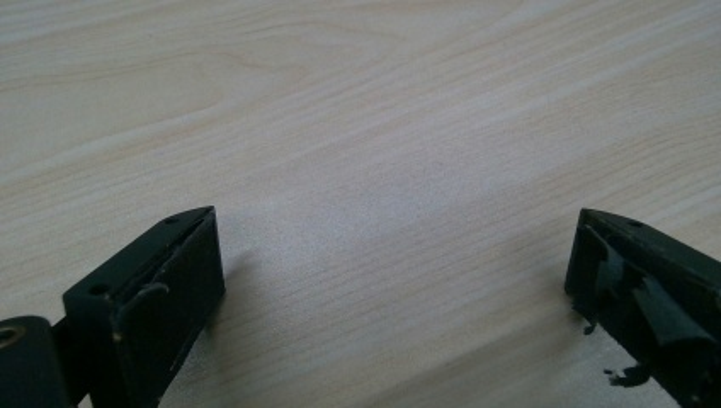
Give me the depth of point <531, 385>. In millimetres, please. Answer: 89 mm
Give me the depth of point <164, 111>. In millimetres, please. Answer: 128 mm
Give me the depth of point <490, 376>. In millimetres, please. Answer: 90 mm
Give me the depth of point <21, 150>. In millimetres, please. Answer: 122 mm
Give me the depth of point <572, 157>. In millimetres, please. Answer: 117 mm
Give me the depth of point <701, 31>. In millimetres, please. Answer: 141 mm
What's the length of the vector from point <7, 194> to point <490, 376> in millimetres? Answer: 151 mm
